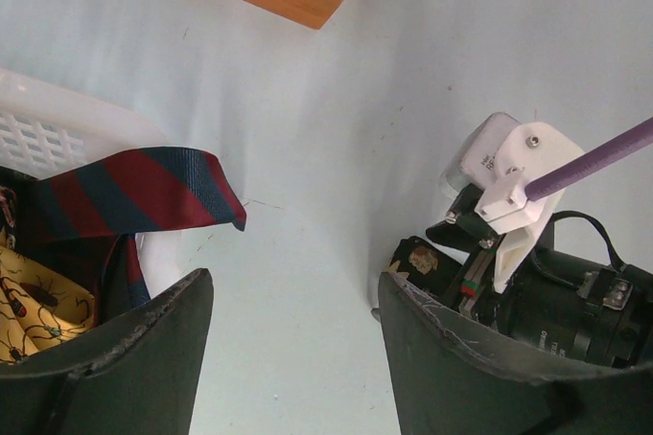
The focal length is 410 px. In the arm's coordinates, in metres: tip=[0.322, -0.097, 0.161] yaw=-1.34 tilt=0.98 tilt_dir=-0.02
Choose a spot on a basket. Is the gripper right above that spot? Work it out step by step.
Basket: pixel (39, 128)
Spot straight below the gripper: (220, 266)
Error right in the image ≈ -0.095 m
Error up in the image ≈ 0.064 m
Image right, in the arm's axes = (cos(yaw), sin(yaw)) = (cos(-1.34), sin(-1.34)) = (0.229, -0.973)
Image up, in the arm's axes = (-sin(yaw), cos(yaw)) = (0.973, 0.229)
Move = error right × image right + error up × image up = -0.095 × (0.229, -0.973) + 0.064 × (0.973, 0.229) = (0.041, 0.107) m
Target = tip + move = (0.322, -0.097) + (0.041, 0.107) = (0.363, 0.010) m
Length of the move = √(0.041² + 0.107²) = 0.115 m
Lined up (within 0.02 m)? 0.115 ≥ 0.02, so no
